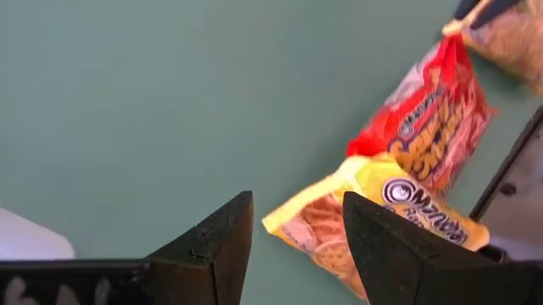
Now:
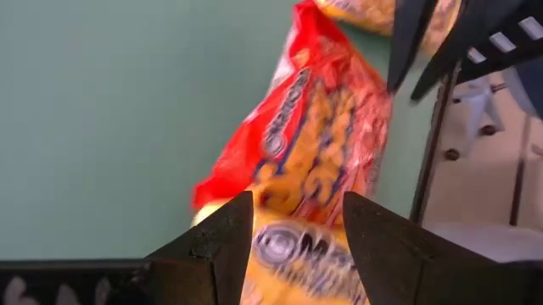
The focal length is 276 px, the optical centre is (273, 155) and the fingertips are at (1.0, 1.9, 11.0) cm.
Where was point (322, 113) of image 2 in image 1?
[441, 118]
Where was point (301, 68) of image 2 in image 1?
[436, 82]
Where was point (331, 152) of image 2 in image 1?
[438, 146]
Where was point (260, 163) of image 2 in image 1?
[393, 139]
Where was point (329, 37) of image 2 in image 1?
[461, 64]
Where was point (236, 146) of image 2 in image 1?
[378, 122]
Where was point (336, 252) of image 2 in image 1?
[429, 209]
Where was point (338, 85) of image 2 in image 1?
[457, 100]
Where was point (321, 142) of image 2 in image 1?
[434, 137]
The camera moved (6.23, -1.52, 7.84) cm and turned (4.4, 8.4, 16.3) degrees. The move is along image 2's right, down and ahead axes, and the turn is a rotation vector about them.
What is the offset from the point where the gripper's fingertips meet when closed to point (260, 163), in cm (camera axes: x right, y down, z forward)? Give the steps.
In image 1: (393, 139)
Lens distortion: small
Without the rotation = (393, 139) rotated by (-4.4, -8.4, -16.3) degrees = (342, 135)
Shift in x = 342 - 260 = 82 px
Pixels from centre = 342 - 273 = 69 px
Depth = (focal length · move right - pixels from centre · move ahead) / shift = (276 · 6.23 - 69 · 7.84) / 82 = (1719.48 - 540.96) / 82 = 1178.52 / 82 = 14.4 cm
Right of the camera = (x - centre x) · depth / focal length = (260 - 273) · 14.4 / 276 = -0.7 cm
Down from the camera = (y - centre y) · depth / focal length = (163 - 155) · 14.4 / 276 = 0.4 cm
From the fingertips = (right, down, depth) - fingertips = (-0.7, 0.4, 14.4) - (1.0, 1.9, 11.0) = (-1.7, -1.5, 3.4) cm
Would the fingertips close on that exact spot? no
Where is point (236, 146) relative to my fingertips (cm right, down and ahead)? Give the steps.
In image 1: (378, 122)
Lens distortion: small
Without the rotation = (378, 122) rotated by (-4.4, -8.4, -16.3) degrees = (324, 123)
Shift in x = 324 - 236 = 88 px
Pixels from centre = 324 - 273 = 51 px
Depth = (focal length · move right - pixels from centre · move ahead) / shift = (276 · 6.23 - 51 · 7.84) / 88 = (1719.48 - 399.84) / 88 = 1319.64 / 88 = 15.0 cm
Right of the camera = (x - centre x) · depth / focal length = (236 - 273) · 15.0 / 276 = -2.0 cm
Down from the camera = (y - centre y) · depth / focal length = (146 - 155) · 15.0 / 276 = -0.5 cm
From the fingertips = (right, down, depth) - fingertips = (-2.0, -0.5, 15.0) - (1.0, 1.9, 11.0) = (-3.0, -2.4, 4.0) cm
Would the fingertips close on that exact spot? no
